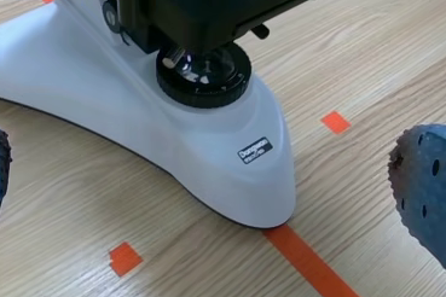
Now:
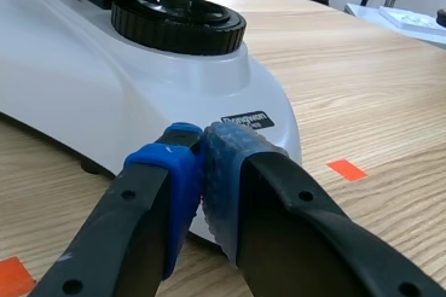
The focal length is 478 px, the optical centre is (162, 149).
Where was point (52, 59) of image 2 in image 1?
[120, 106]
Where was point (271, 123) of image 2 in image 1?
[270, 147]
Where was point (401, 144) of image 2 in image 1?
[385, 82]
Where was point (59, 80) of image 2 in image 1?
[128, 120]
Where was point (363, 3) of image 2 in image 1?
out of view
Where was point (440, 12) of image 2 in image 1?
out of view
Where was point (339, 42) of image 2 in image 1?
out of view
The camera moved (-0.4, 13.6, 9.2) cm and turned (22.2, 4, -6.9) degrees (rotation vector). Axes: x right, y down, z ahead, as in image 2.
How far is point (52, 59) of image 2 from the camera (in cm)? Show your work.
Same point in image 1: (120, 106)
Lens distortion: small
Corrected for the turn = (120, 106) rotated by (-22.2, -4, 6.9) degrees = (78, 288)
Disparity in y = 288 − 59 = 229 px
Pixels from centre = 288 − 149 = 139 px
Depth = (focal length × move down − pixels from centre × move ahead) / disparity = (478 × 13.6 − 139 × 9.2) / 229 = (6500.8 − 1278.8) / 229 = 5222 / 229 = 22.8 cm
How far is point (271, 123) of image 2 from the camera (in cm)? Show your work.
Same point in image 1: (270, 147)
Lens distortion: small
Corrected for the turn = (270, 147) rotated by (-22.2, -4, 6.9) degrees = (230, 352)
Disparity in y = 352 − 123 = 229 px
Pixels from centre = 352 − 149 = 203 px
Depth = (focal length × move down − pixels from centre × move ahead) / disparity = (478 × 13.6 − 203 × 9.2) / 229 = (6500.8 − 1867.6) / 229 = 4633.2 / 229 = 20.2 cm
